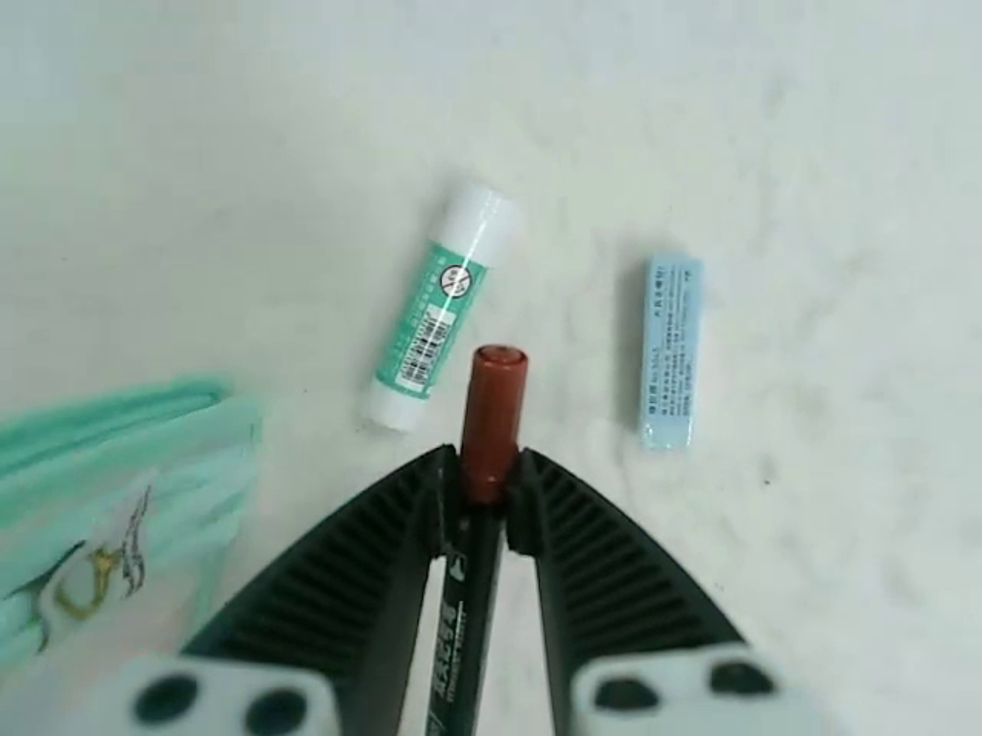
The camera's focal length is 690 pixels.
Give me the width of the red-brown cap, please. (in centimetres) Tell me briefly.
It measures about 1.1 centimetres.

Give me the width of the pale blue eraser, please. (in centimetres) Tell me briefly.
It measures about 1.6 centimetres.

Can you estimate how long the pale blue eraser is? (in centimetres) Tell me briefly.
6.0 centimetres or so.

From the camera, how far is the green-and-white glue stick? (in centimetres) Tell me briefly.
Estimated at 20.9 centimetres.

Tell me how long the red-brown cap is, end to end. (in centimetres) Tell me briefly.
About 3.1 centimetres.

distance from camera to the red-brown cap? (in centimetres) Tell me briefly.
Estimated at 12.9 centimetres.

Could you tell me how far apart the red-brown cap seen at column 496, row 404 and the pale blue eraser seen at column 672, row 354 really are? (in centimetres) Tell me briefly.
9.6 centimetres or so.

